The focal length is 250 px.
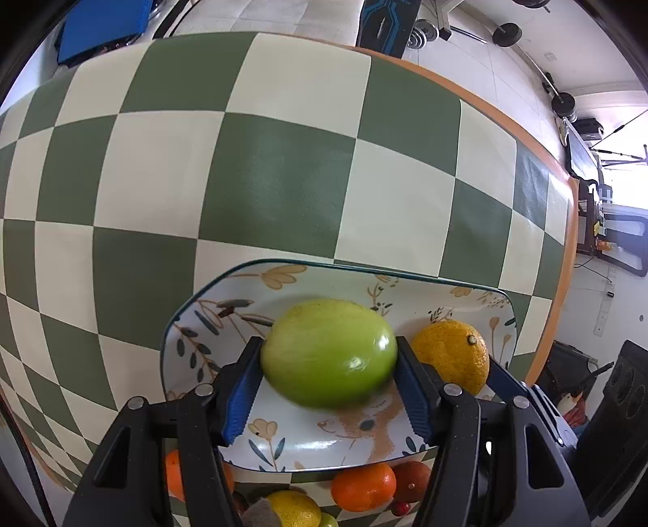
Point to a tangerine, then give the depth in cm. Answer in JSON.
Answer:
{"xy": [363, 487], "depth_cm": 15.6}

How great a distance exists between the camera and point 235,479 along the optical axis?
6.65 inches

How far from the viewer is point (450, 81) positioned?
15.0 centimetres

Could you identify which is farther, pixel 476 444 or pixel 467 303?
pixel 467 303

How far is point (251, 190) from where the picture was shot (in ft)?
0.41

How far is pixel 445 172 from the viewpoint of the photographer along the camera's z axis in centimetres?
15.1

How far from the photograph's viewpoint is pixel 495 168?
0.533 feet

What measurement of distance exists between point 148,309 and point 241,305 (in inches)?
2.61

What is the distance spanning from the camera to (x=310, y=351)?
0.09m

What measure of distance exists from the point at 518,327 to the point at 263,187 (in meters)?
0.29

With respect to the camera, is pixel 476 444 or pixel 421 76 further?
pixel 421 76

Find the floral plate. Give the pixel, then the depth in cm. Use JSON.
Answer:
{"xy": [211, 324], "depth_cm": 11.9}

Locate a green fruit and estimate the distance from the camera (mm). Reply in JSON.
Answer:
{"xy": [328, 352], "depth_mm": 87}

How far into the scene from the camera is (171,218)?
4.64 inches

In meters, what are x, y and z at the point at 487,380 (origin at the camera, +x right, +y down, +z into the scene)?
(0.123, 0.079, 0.148)

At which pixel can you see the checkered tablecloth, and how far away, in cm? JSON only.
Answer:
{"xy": [283, 182], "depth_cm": 12.9}

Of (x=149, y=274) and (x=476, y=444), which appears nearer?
(x=476, y=444)

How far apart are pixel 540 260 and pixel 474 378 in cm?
19.3

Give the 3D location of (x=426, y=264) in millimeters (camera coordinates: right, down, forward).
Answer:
(70, -7, 163)

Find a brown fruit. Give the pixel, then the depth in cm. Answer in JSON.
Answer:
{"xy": [412, 480], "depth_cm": 18.1}

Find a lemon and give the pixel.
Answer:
[293,508]

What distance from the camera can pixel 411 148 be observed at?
142 millimetres

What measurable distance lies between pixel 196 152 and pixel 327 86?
88mm
